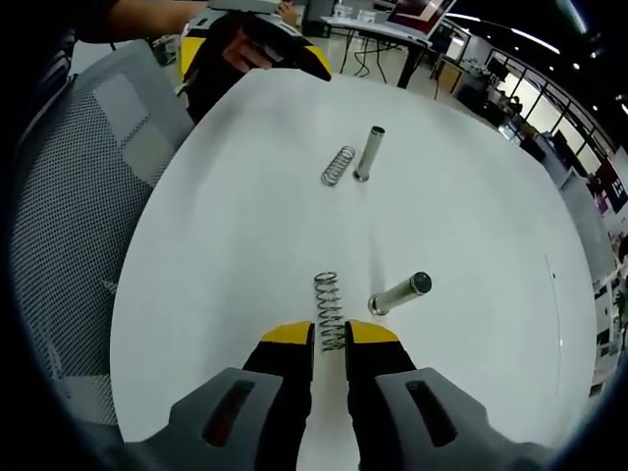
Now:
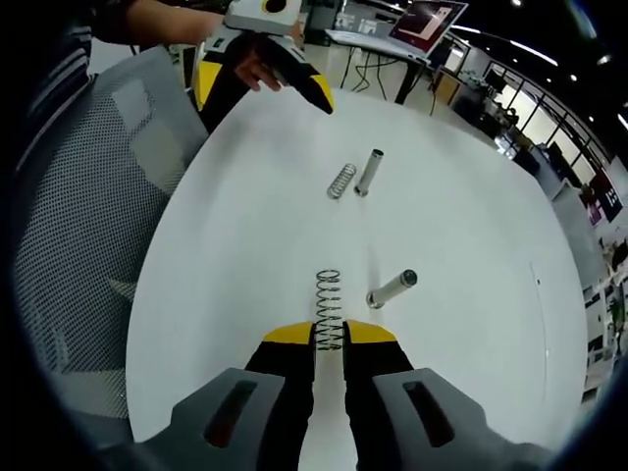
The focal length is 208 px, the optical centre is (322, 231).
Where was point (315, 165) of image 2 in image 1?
[310, 148]
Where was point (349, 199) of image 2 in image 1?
[347, 185]
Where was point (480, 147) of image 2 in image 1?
[485, 133]
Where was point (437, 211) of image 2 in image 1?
[444, 197]
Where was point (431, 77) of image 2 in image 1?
[432, 65]
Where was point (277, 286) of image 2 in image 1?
[265, 283]
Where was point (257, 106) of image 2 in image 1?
[249, 90]
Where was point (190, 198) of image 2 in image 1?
[176, 189]
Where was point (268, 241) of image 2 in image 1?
[256, 233]
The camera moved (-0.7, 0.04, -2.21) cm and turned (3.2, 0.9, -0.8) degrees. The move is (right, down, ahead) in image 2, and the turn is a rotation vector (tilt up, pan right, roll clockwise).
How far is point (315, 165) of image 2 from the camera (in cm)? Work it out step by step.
Same point in image 1: (310, 148)
Lens distortion: small
Corrected for the turn = (310, 148) rotated by (-3.2, -0.9, 0.8) degrees = (308, 161)
Disparity in x = 308 − 315 = -7 px, too small to triangulate
Estimated depth ≈ 24.8 cm
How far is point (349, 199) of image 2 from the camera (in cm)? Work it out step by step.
Same point in image 1: (347, 185)
Lens distortion: small
Corrected for the turn = (347, 185) rotated by (-3.2, -0.9, 0.8) degrees = (344, 197)
Disparity in x = 344 − 349 = -5 px, too small to triangulate
Estimated depth ≈ 22.6 cm
